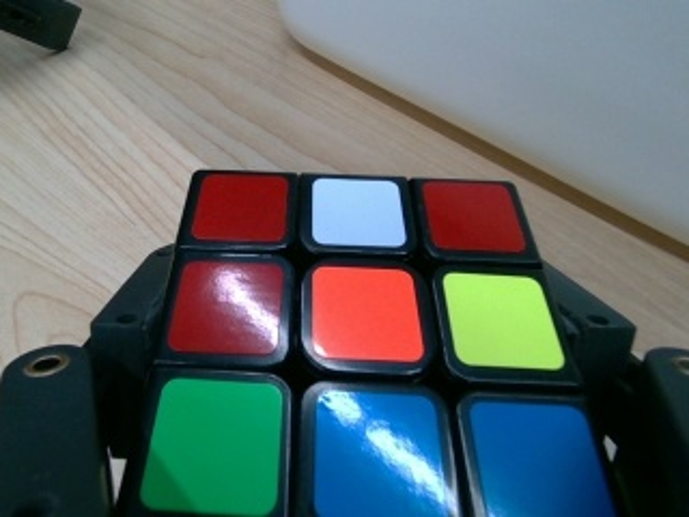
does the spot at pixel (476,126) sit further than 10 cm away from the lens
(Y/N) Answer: Y.
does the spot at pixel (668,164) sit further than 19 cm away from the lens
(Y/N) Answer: N.
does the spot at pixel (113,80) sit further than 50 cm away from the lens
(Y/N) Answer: N.
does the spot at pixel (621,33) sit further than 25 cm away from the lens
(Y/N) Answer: N.
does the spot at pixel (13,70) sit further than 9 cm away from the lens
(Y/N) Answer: Y.
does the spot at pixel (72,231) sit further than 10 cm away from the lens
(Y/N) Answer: Y.
